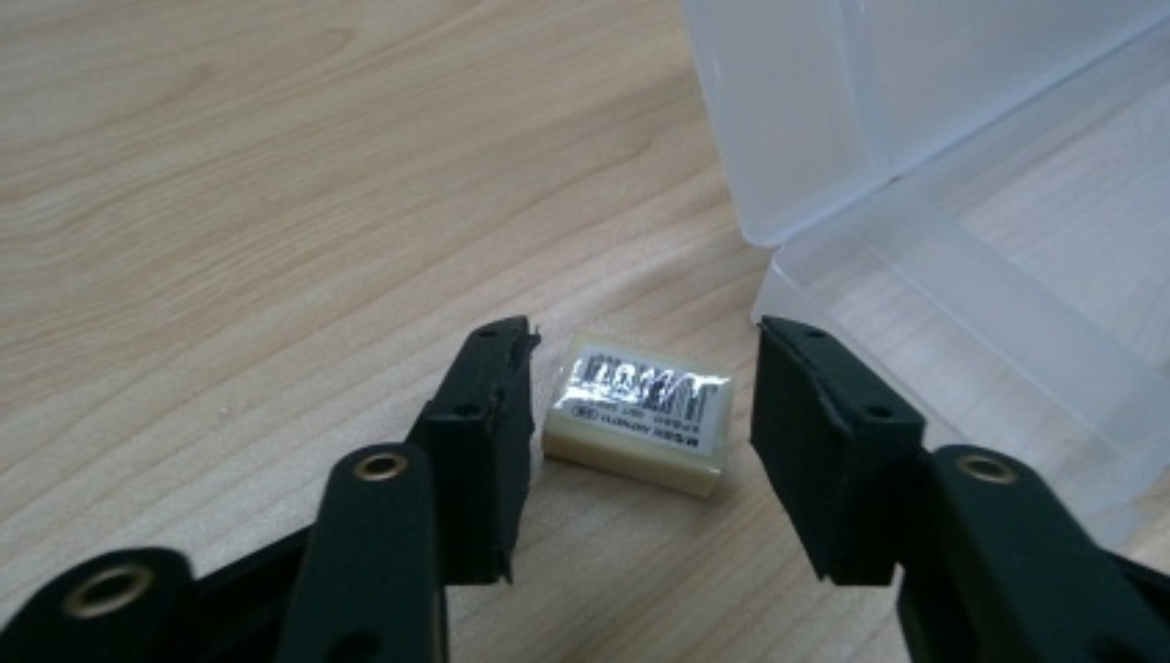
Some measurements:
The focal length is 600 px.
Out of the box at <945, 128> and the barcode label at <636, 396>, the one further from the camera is the box.
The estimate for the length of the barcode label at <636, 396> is 2.7 cm.
